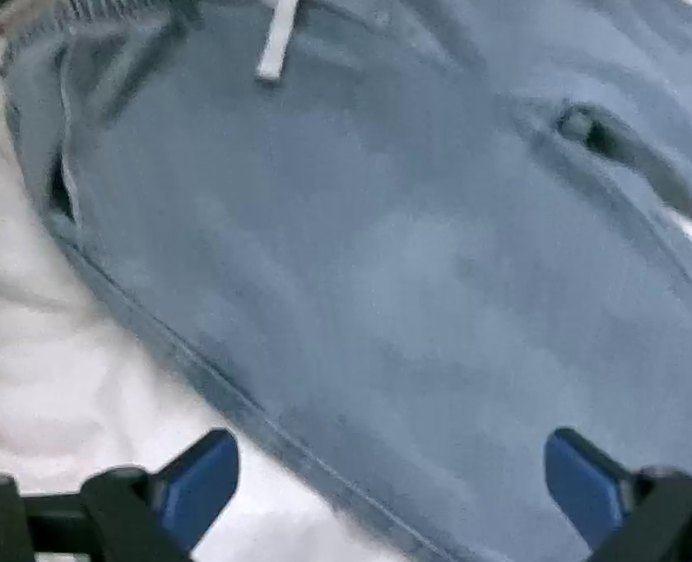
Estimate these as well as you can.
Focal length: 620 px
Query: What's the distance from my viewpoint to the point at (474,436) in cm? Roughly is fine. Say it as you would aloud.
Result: twenty-seven centimetres
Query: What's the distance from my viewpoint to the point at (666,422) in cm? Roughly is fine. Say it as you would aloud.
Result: twenty-eight centimetres
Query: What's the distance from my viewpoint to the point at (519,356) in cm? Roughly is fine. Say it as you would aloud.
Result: twenty-nine centimetres
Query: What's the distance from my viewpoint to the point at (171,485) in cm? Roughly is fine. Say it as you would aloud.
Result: ten centimetres
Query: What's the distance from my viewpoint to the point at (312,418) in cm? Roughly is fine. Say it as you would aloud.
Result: twenty-six centimetres
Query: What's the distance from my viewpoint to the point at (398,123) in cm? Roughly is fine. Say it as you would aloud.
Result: thirty-five centimetres
